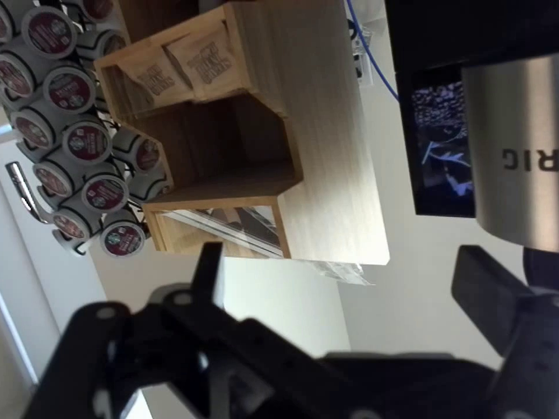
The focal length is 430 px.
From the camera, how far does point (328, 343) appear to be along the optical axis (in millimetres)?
1367

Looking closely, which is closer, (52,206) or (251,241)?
(251,241)

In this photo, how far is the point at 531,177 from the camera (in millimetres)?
209

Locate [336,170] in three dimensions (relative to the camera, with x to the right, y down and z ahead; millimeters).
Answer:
(52, -36, 398)

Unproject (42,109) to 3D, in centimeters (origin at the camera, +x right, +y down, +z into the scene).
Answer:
(-25.9, -11.0, 45.5)

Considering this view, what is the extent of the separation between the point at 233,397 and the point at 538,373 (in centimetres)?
6.4

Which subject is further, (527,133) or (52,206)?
(52,206)

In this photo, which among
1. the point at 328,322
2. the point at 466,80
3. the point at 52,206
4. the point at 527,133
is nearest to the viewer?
the point at 527,133

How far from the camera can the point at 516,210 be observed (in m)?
0.22

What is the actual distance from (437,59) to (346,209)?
0.15m

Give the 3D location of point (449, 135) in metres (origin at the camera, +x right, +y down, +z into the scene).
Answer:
(0.137, -0.059, 0.353)

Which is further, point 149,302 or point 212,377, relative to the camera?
point 149,302

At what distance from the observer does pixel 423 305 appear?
1.29 metres

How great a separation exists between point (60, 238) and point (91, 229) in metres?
0.07

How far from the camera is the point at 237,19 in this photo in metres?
0.30

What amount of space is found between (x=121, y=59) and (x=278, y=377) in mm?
362

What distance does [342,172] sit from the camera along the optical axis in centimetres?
40.8

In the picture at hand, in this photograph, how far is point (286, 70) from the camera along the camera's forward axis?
0.34 meters

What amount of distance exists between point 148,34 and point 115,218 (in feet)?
0.70

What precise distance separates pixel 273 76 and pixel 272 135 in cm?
20.5

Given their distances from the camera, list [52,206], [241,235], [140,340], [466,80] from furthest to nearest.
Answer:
[52,206] > [241,235] > [466,80] > [140,340]

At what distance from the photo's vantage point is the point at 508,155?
0.21m

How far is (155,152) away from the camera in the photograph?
20.38 inches
